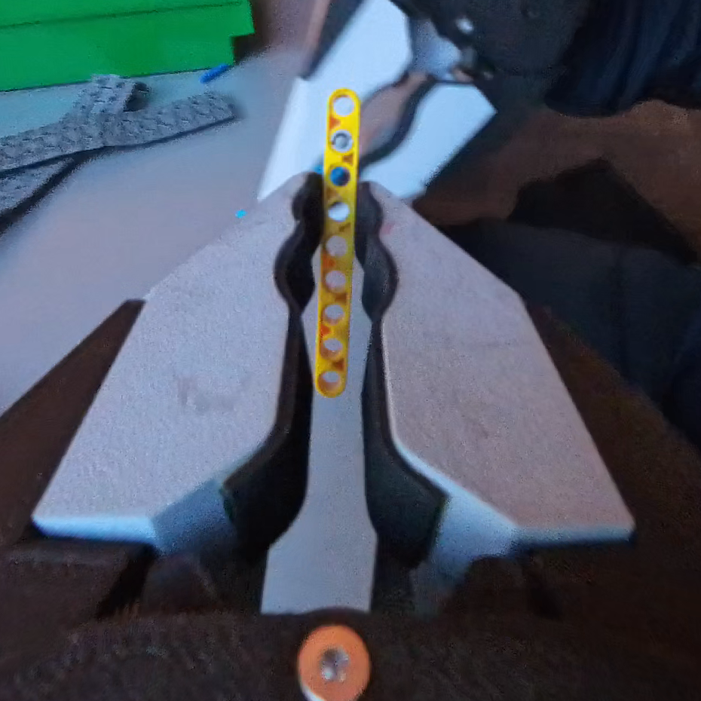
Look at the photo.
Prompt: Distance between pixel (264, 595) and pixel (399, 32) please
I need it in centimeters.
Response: Best guess: 19.7 cm.

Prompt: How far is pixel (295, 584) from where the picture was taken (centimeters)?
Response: About 21.7 cm.

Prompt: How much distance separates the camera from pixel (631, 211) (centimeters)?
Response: Somewhere near 66.4 cm.

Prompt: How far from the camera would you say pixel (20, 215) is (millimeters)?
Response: Estimated at 337 mm.

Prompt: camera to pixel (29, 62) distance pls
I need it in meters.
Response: Roughly 0.403 m.

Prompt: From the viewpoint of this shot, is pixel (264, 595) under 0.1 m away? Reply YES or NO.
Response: NO

